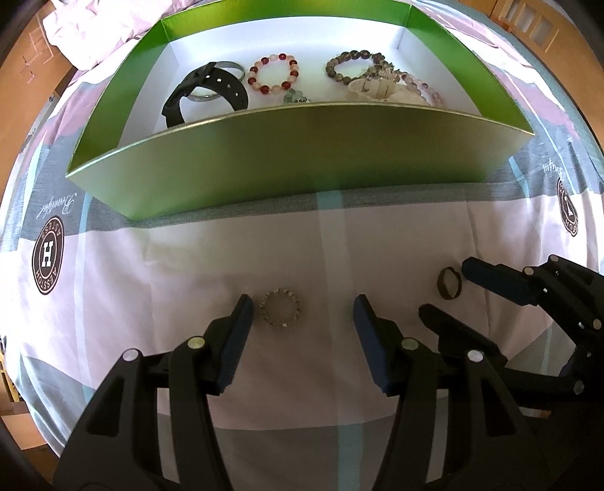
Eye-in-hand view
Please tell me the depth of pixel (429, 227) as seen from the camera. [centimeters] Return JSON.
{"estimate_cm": 13.9}
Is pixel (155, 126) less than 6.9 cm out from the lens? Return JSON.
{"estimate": false}
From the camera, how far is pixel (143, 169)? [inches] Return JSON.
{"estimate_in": 3.4}
